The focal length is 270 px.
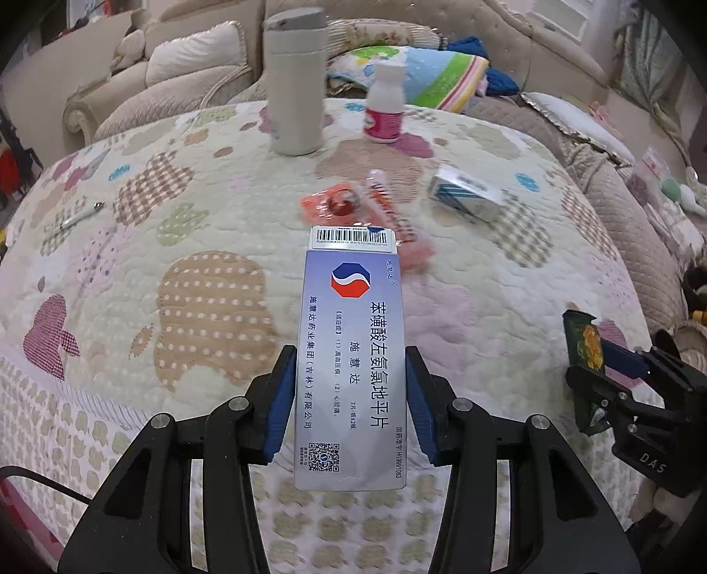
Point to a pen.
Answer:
[82, 214]

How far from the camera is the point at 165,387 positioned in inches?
5.71

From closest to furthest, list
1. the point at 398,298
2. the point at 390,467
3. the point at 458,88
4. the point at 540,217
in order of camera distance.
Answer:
the point at 390,467 < the point at 398,298 < the point at 540,217 < the point at 458,88

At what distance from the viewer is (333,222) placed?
0.208 m

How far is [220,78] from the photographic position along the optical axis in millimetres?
875

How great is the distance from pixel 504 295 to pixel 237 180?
0.915 feet

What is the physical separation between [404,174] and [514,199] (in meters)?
0.140

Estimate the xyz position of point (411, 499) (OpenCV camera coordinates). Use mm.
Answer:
(36, 124, 122)

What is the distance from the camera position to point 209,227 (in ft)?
0.714

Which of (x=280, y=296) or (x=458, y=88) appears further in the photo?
(x=458, y=88)

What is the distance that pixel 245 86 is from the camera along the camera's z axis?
1027 millimetres

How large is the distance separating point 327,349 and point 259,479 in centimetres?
9.8

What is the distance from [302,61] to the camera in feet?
0.605

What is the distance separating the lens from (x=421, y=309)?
190mm

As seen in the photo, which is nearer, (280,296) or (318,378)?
(318,378)

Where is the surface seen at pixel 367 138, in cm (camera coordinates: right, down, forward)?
(2.2, -19.2, 31.0)

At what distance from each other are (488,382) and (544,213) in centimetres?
24.1

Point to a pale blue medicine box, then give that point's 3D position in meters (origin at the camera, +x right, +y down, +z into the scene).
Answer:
(354, 336), at (0.002, 0.020, 0.113)

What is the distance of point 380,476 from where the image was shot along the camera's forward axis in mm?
88
